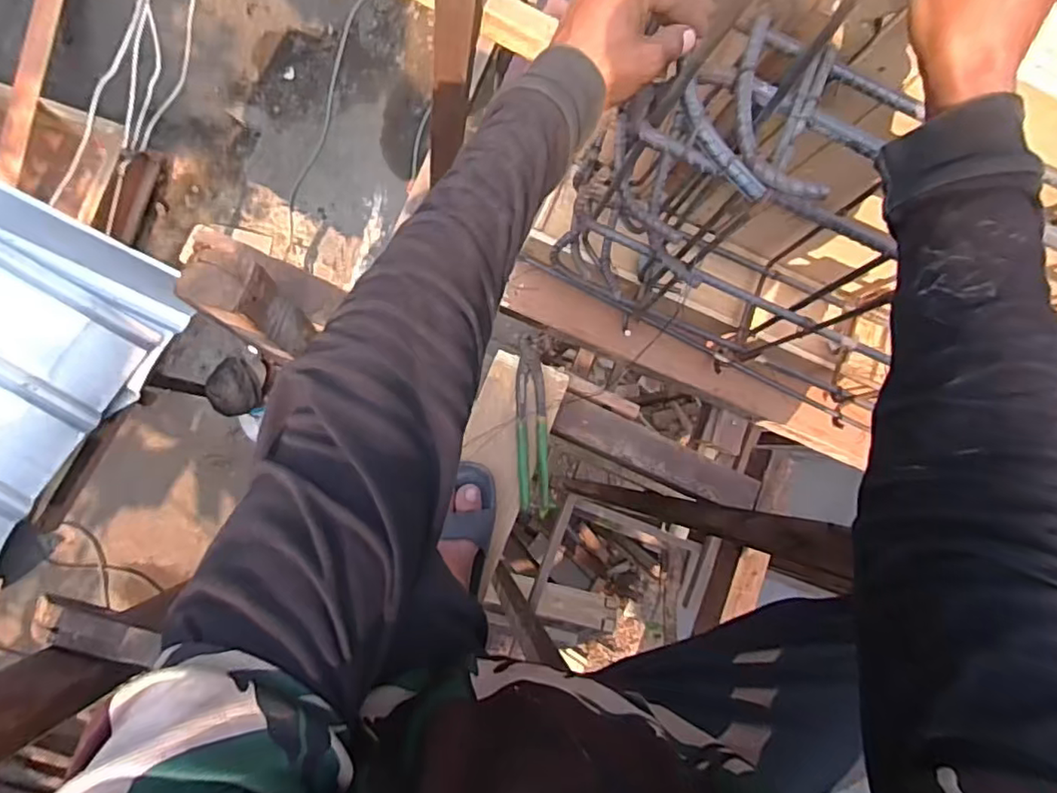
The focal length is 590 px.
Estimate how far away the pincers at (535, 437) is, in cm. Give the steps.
Edges: (529, 334), (535, 514)
Real span ~ 22.6 cm
Span in pixels = sqrt((535 - 529)**2 + (514 - 334)**2) = 180 px
Depth = focal length * real span / span in pixels = 590 * 22.6 / 180 = 74.1 cm
